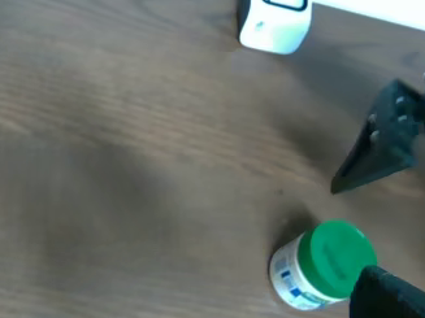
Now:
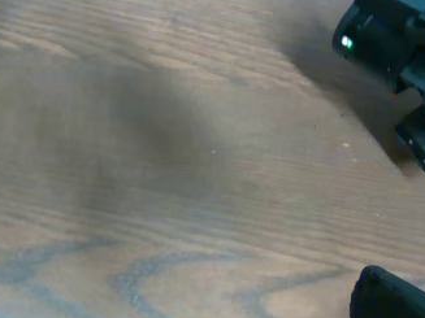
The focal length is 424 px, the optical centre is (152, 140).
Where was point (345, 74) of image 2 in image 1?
[285, 153]
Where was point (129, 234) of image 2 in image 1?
[75, 312]
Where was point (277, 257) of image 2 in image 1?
out of view
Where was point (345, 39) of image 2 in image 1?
moved
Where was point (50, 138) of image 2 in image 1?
out of view
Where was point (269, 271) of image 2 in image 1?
out of view
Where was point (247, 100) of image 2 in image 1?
[193, 177]
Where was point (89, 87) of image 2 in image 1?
[41, 163]
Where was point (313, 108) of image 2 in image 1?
[255, 185]
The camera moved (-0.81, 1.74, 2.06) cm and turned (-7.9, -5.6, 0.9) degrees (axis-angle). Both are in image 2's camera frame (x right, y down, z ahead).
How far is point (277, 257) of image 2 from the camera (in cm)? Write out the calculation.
Match in image 1: out of view, so can't triangulate
Depth ≈ 38.5 cm
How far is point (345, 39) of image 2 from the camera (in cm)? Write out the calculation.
Match in image 1: it moved, so can't triangulate
Depth ≈ 32.9 cm
